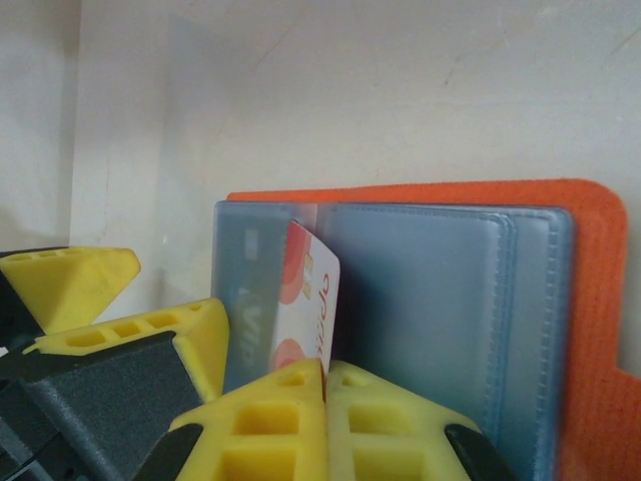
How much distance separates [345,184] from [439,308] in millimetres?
51

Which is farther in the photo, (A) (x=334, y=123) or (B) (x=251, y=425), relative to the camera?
(A) (x=334, y=123)

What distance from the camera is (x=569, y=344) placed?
0.067m

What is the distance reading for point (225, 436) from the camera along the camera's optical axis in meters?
0.061

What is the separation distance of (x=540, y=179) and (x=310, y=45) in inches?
3.65

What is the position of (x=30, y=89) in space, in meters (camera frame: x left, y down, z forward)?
(0.382, -0.200, 0.517)

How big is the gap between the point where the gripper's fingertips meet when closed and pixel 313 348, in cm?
0.9

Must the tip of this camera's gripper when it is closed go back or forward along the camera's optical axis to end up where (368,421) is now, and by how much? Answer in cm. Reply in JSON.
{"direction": "back", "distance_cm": 2.1}

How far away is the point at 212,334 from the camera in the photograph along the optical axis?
0.139 m

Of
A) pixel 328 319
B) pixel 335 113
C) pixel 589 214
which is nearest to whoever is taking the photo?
pixel 589 214

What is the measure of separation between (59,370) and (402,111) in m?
0.110

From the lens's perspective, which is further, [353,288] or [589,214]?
[353,288]

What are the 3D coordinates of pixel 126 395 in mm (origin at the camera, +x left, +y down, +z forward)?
(54, 43, 109)

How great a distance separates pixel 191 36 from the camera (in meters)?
0.217

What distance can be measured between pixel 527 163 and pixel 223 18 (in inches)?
6.54

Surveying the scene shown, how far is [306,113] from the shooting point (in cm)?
13.6

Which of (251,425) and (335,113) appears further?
(335,113)

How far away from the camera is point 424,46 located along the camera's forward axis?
0.326 feet

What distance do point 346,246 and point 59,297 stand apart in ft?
0.565

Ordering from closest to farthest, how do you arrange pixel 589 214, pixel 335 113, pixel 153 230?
pixel 589 214 < pixel 335 113 < pixel 153 230

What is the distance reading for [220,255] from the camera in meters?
0.164

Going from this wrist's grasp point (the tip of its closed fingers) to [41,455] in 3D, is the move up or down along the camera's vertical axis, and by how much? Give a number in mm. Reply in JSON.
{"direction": "down", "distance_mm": 21}

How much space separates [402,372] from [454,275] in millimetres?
27

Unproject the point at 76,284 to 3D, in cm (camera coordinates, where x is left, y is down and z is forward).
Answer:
(12.8, 2.3, 20.6)

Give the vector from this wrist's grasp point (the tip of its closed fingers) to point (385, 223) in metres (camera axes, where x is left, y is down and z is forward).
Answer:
(-0.015, -0.038, 0.003)

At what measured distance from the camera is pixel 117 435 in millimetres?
108

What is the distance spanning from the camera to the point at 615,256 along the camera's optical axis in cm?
6.4
